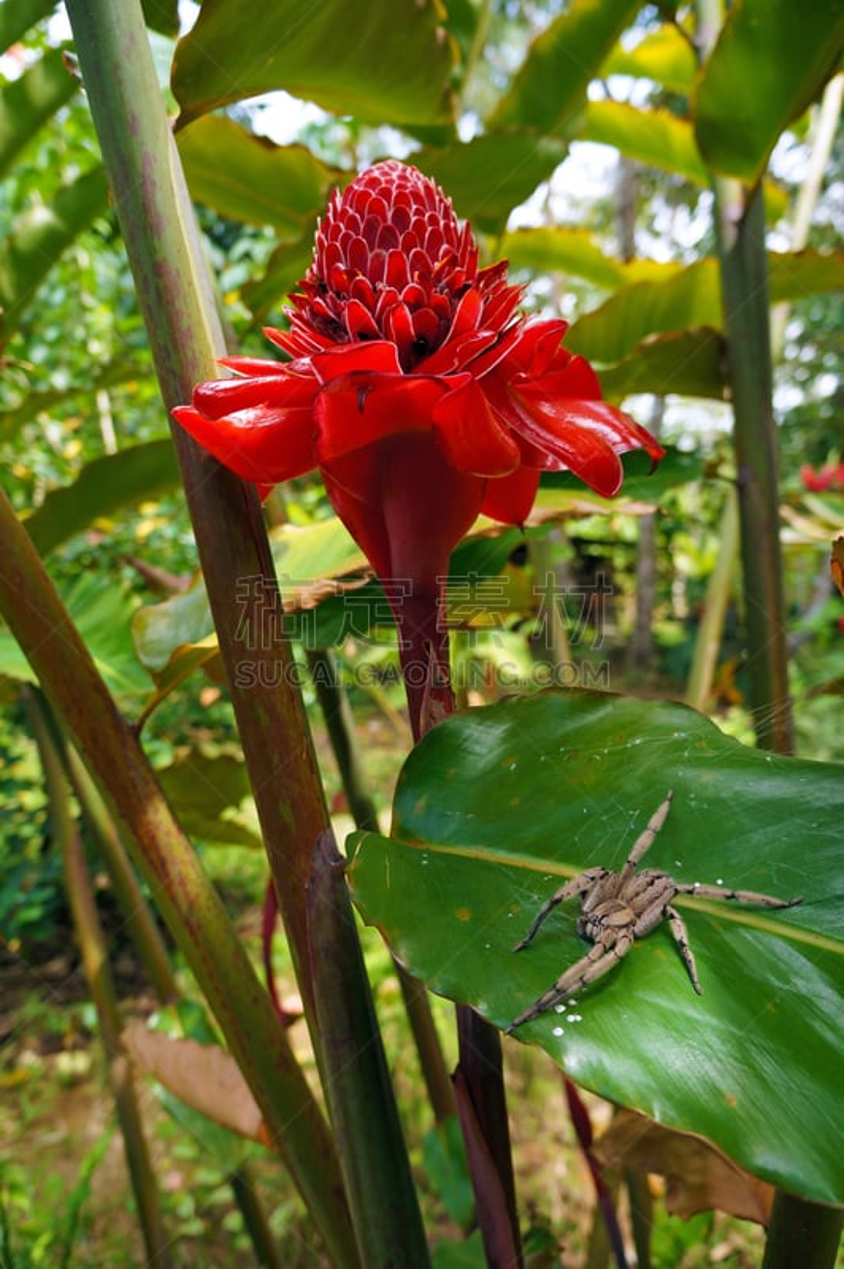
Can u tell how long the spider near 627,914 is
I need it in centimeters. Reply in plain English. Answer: It's 8.1 centimeters long.
